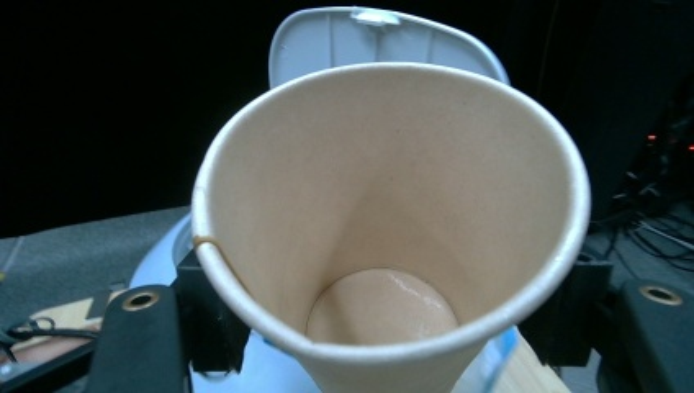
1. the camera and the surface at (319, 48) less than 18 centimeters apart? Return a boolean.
false
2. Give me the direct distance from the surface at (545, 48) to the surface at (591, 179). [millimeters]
547
